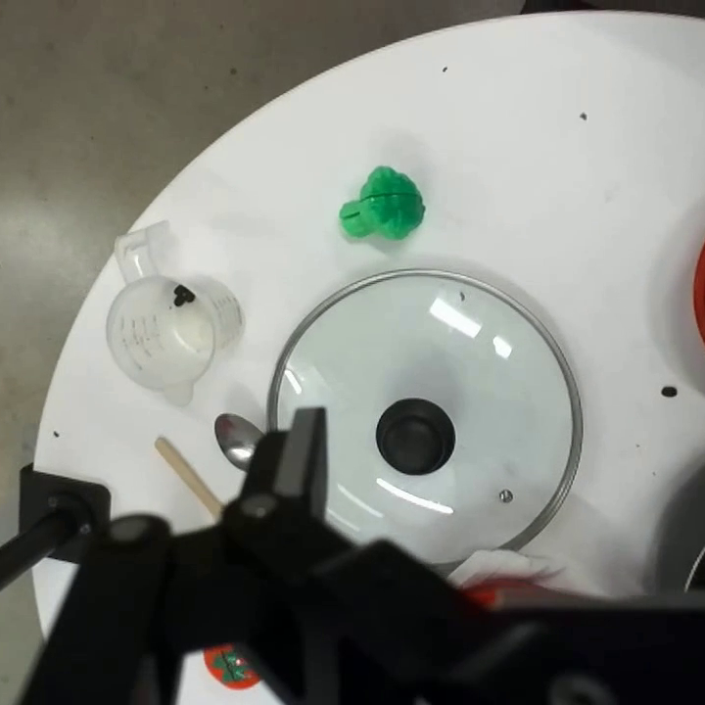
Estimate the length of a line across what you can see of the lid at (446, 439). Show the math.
Real size ≈ 24.6 cm
Edges: (351, 285), (512, 547)
Apparent size = sqrt((512 - 351)^2 + (547 - 285)^2) = 308 px
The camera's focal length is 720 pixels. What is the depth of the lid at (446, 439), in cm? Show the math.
Depth = focal length * real size / apparent size = 720 * 24.6 / 308 = 57.5 cm
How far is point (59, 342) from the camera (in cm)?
144.5
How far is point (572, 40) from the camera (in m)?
0.505
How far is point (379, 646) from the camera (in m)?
0.084
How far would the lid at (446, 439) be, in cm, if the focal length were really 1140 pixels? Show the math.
Depth = focal length * real size / apparent size = 1140 * 24.6 / 308 = 91.1 cm
